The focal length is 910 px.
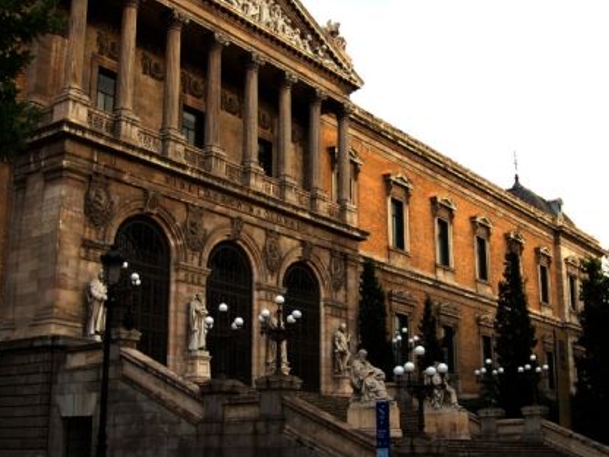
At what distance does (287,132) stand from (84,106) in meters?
8.90

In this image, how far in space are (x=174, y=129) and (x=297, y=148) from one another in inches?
351

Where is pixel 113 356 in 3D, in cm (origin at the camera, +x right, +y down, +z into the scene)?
(-453, 304, 2173)

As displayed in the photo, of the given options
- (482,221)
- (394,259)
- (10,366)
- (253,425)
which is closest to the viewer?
(253,425)

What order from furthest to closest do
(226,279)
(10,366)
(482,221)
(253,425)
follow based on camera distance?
(482,221)
(226,279)
(10,366)
(253,425)

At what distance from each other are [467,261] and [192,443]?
28.1m

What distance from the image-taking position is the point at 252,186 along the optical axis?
2957 centimetres

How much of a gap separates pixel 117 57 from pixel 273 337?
10894mm

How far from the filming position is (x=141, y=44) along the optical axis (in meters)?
29.3

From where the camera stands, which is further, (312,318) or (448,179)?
(448,179)

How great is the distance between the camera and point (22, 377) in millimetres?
23181

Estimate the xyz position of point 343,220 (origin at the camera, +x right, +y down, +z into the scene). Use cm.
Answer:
(143, -30, 3336)

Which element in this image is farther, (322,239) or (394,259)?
(394,259)

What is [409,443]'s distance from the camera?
18.0 meters

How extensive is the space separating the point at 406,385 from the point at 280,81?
1175cm

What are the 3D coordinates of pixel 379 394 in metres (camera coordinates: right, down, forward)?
(1.93, 4.24, 23.27)

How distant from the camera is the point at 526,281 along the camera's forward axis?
50047mm

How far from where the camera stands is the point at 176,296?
2617 centimetres

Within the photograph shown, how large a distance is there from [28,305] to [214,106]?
29.8 ft

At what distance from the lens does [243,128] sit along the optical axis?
31.0 metres

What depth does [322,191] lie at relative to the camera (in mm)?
33253

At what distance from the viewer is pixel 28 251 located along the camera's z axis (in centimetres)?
2413

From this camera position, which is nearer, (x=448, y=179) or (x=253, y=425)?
(x=253, y=425)
